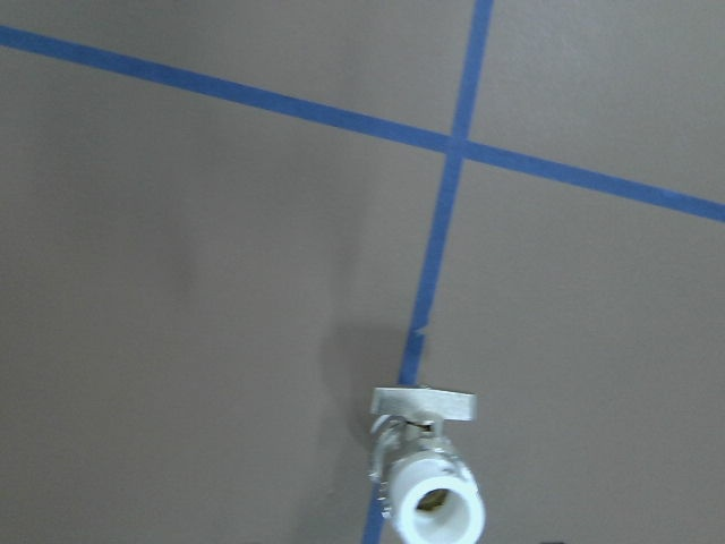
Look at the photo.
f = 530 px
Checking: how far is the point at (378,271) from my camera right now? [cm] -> 29.2 centimetres.
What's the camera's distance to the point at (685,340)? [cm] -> 30.6 centimetres.
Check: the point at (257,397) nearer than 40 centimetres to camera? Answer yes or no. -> Yes.
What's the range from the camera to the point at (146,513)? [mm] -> 287 millimetres.
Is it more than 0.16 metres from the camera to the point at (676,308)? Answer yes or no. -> Yes.
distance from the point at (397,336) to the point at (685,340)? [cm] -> 17.0 centimetres.
